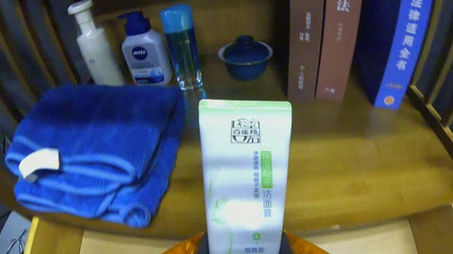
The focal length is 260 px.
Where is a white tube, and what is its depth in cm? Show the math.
Position in the image: (244, 185)
Endpoints: (206, 211), (284, 211)
Size in pixels = 284 - 206 = 78 px
Actual size ~ 3.6 cm
Distance = focal length * actual size / size in pixels = 260 * 3.6 / 78 = 12.0 cm
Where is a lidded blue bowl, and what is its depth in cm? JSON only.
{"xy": [245, 56], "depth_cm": 31.0}
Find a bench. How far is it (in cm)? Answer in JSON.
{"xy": [367, 169], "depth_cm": 21.6}
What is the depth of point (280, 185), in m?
0.114
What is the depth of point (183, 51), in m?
0.292
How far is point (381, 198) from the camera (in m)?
0.191
